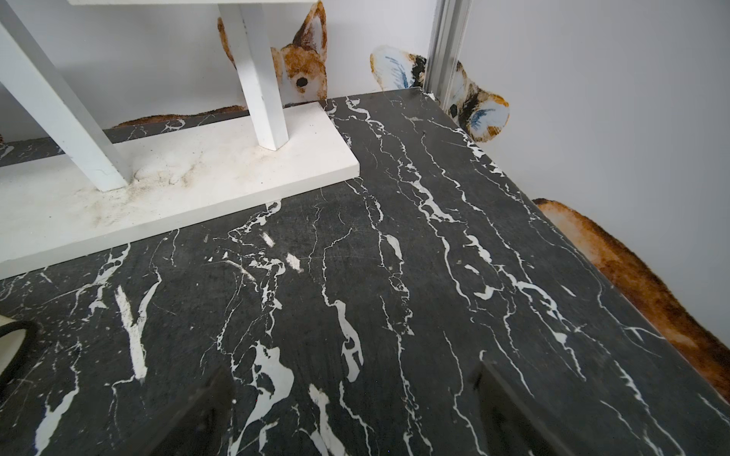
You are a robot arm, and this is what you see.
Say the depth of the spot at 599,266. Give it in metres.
0.262

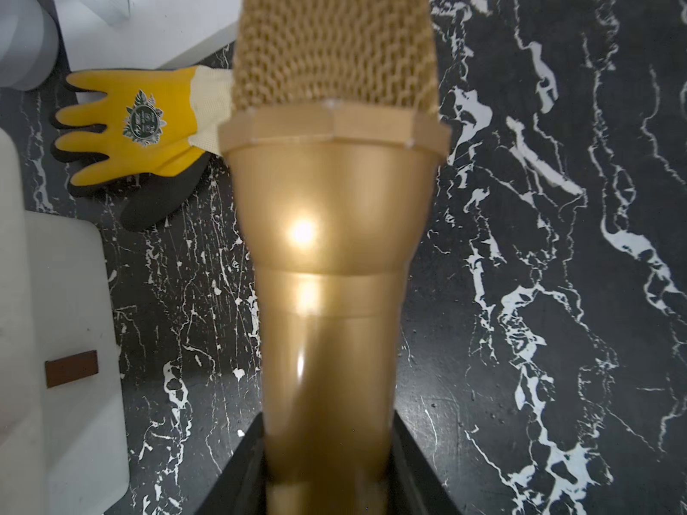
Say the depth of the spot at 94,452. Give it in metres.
0.245

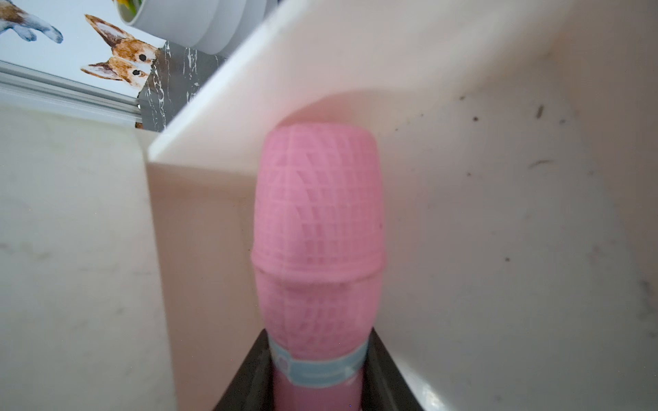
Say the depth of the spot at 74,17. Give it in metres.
0.388

